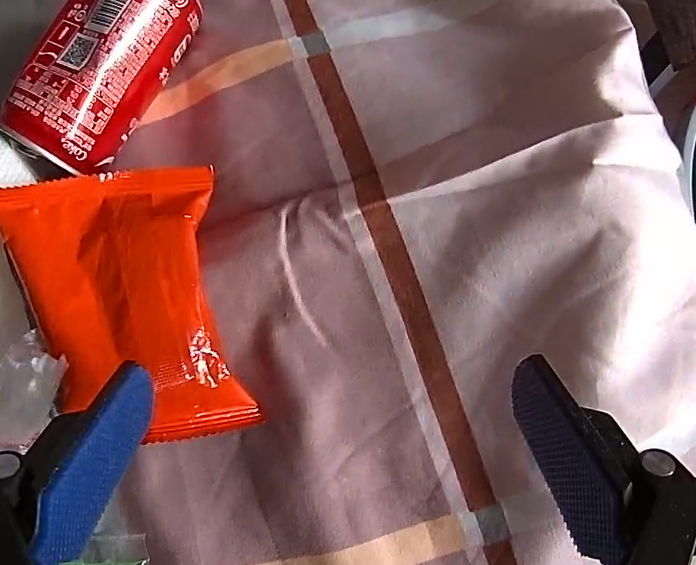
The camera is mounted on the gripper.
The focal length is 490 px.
Q: how far is it the spot at pixel 61,540 to the spot at pixel 77,333
(in cm)
A: 8.7 cm
Q: how far is it the spot at pixel 21,495 to the spot at pixel 319,20
(in cm)
A: 20.5 cm
Q: how far is it the spot at pixel 324,376 to the spot at pixel 190,328
(in cm)
A: 4.9 cm
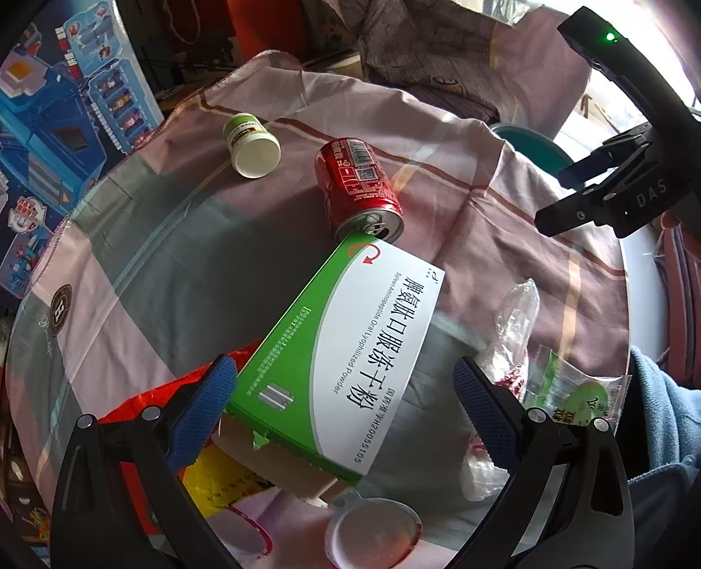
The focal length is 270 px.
Q: how far is it the spot at pixel 319,351 to the spot at pixel 267,454
(in cm)
A: 5.9 cm
Q: how far is it the spot at pixel 228,173 to the spot at pixel 497,164
(in cm)
A: 31.1 cm
Q: how far is it the spot at pixel 545,166 to the spot at pixel 568,284
(in cm)
A: 43.2 cm
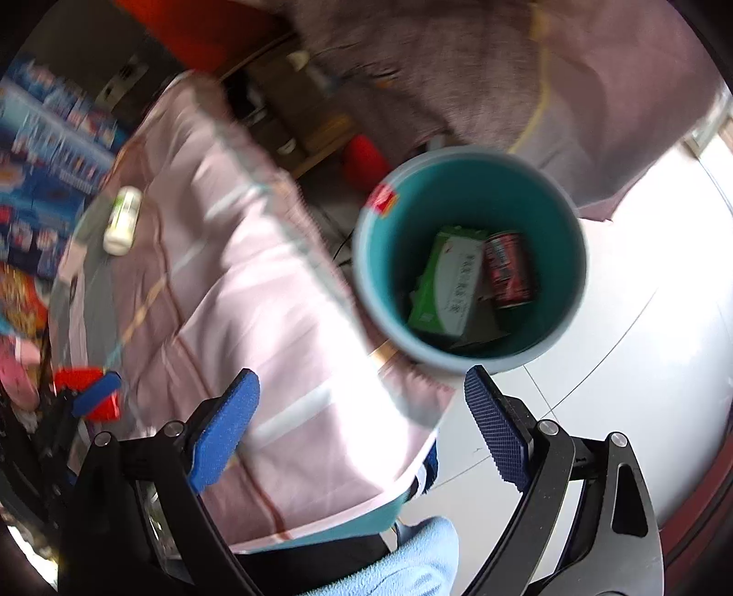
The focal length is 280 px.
Q: how far is it the spot at pixel 552,388 to the spot at pixel 339,405
(in cm)
A: 60.3 cm
Q: how far is it the spot at pixel 197,189 to the spot at pixel 576,195
(in cm)
A: 53.7 cm
Q: how far is it the spot at pixel 316,370 to the spot at pixel 426,471
(in cm)
A: 51.2 cm
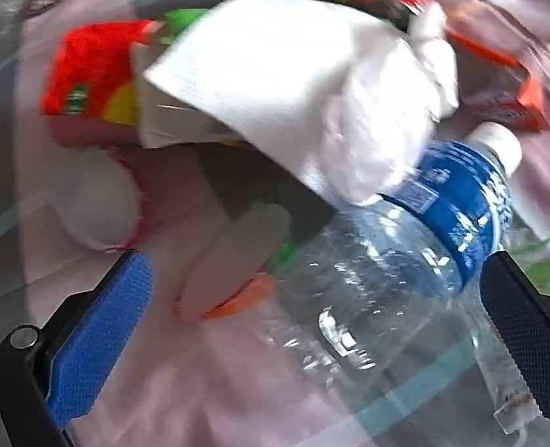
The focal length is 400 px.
Q: how far is it the spot at pixel 172,149 to the spot at pixel 10,166
(in cm)
A: 14.0 cm
Q: how far is it the spot at pixel 91,235 to the spot at pixel 335,14
(in cm)
A: 19.1 cm
Q: how far is it the spot at pixel 30,389 to the spot at pixel 75,195
(in cm)
A: 18.0 cm
